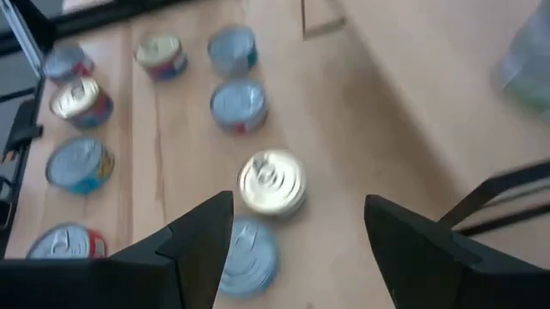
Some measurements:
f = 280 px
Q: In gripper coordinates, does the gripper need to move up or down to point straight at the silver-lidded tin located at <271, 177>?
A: down
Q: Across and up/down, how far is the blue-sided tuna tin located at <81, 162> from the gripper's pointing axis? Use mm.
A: 298 left, 94 down
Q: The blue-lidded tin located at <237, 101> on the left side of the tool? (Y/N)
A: Y
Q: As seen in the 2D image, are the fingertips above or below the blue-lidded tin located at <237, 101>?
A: below
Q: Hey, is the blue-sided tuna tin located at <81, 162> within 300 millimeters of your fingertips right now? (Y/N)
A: N
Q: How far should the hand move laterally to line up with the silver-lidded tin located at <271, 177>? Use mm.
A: 17 left
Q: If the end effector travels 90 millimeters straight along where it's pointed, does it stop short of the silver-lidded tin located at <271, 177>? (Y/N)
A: Y
